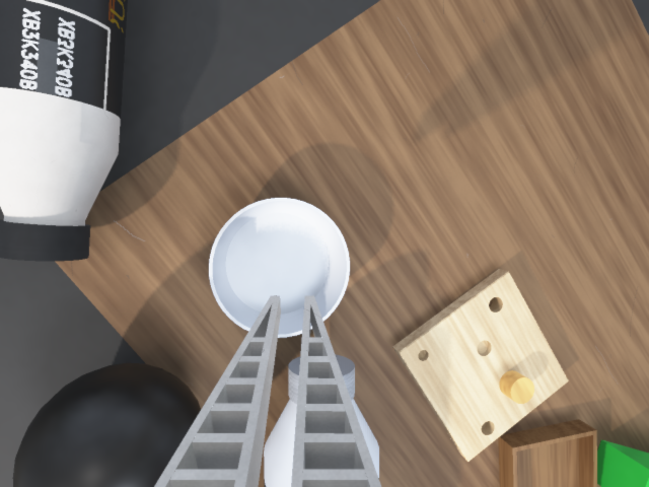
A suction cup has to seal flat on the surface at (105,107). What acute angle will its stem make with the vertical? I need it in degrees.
68
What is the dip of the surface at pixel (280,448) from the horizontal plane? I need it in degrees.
67
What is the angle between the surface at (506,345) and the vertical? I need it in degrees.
90
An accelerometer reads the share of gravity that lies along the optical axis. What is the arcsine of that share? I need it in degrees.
77
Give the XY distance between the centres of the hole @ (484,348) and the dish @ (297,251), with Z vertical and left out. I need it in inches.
4.8
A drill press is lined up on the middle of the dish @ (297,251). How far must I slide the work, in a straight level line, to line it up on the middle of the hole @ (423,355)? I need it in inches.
3.6
